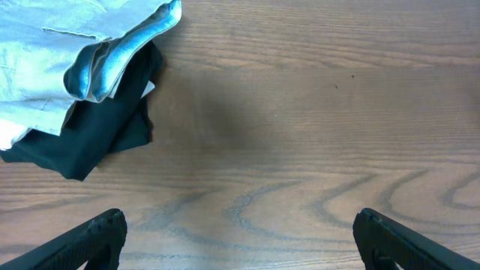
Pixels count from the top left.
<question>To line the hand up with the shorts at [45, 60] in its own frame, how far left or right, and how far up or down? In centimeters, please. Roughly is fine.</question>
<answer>13 to the left / 5 up</answer>
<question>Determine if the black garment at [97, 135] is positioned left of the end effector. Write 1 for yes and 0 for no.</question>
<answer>1</answer>
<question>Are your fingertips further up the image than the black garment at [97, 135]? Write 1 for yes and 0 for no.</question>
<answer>0</answer>
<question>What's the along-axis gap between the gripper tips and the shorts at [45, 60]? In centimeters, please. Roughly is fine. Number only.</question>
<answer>10</answer>
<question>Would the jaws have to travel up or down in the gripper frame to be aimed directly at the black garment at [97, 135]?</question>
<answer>down</answer>
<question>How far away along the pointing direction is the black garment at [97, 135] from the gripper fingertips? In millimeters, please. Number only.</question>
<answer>160</answer>
